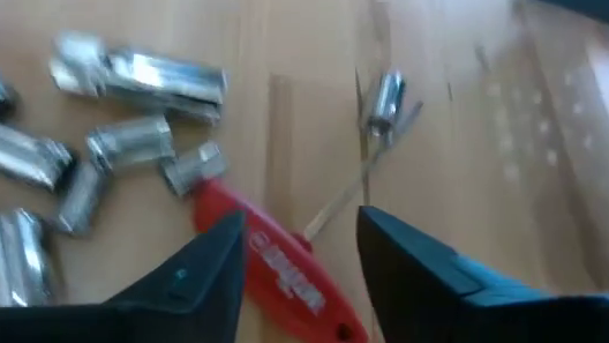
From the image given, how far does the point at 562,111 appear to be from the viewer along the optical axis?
9.20 inches

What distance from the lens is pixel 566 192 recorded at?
0.210 meters

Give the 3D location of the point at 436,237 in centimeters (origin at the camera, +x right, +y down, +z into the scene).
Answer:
(5.7, 2.9, 16.9)

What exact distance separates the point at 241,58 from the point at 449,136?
10.9 centimetres

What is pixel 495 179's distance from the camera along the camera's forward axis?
0.194 meters

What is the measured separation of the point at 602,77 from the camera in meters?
0.262

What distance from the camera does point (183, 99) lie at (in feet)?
0.435

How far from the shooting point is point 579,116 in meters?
0.238

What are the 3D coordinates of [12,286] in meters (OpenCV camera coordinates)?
(-0.079, 0.031, 0.097)

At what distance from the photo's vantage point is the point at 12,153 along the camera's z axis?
0.346ft

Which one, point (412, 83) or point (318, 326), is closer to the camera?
point (318, 326)

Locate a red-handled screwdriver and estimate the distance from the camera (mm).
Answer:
(282,274), 122 mm

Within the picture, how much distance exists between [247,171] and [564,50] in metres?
0.239

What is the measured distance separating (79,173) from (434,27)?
0.198 metres

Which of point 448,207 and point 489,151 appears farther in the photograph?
point 489,151

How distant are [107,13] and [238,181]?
0.289 ft

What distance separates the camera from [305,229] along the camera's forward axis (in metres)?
0.147
